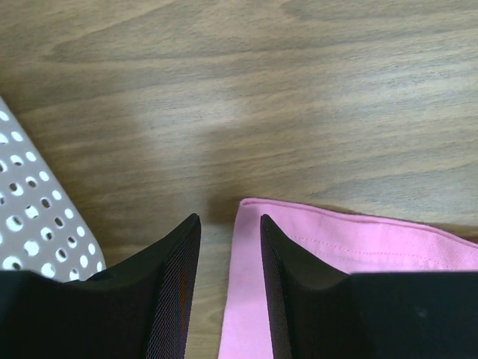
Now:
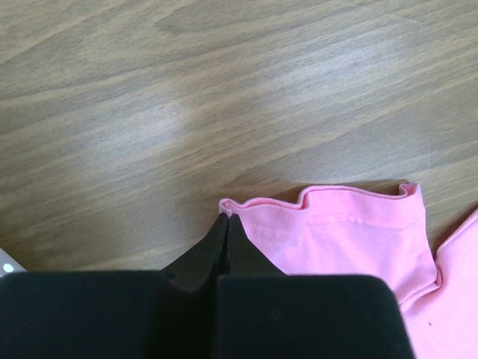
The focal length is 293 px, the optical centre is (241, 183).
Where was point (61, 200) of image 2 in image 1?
[141, 173]
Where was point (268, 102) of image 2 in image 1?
[384, 112]
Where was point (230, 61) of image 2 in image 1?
[353, 60]
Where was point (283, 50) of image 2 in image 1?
[417, 57]
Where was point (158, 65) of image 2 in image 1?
[274, 51]
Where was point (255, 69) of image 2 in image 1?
[379, 74]
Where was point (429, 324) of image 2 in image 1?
out of view
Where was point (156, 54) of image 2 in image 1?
[275, 38]
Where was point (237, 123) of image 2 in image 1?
[343, 130]
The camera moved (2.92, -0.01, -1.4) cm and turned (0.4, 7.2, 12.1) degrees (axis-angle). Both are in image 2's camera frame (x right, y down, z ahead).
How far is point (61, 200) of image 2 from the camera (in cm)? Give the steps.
In image 1: (141, 173)
Lens distortion: small
Corrected for the turn = (141, 173) rotated by (-0.4, -7.2, -12.1) degrees = (98, 201)
Disparity in x = 98 - 61 = 37 px
Pixels from centre = 98 - 241 = -143 px
Depth = (focal length * move right - pixels from centre * move ahead) / disparity = (293 * 2.92 - (-143) * (-1.4)) / 37 = (855.56 - 200.2) / 37 = 655.36 / 37 = 17.7 cm
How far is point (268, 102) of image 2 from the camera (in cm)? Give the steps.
In image 1: (384, 112)
Lens distortion: small
Corrected for the turn = (384, 112) rotated by (-0.4, -7.2, -12.1) degrees = (324, 94)
Disparity in x = 324 - 268 = 56 px
Pixels from centre = 324 - 241 = 83 px
Depth = (focal length * move right - pixels from centre * move ahead) / disparity = (293 * 2.92 - 83 * (-1.4)) / 56 = (855.56 - (-116.2)) / 56 = 971.76 / 56 = 17.4 cm
